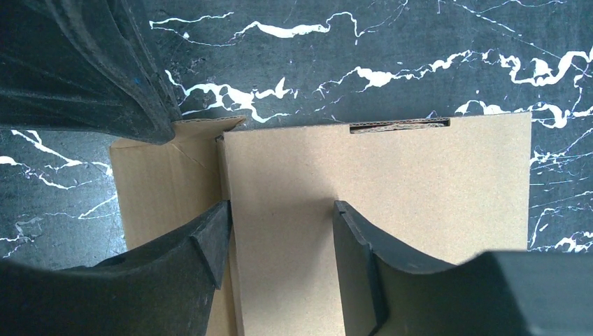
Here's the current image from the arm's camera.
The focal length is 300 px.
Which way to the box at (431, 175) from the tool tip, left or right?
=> right
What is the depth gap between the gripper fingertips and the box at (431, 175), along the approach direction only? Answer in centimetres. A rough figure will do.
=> 2 cm
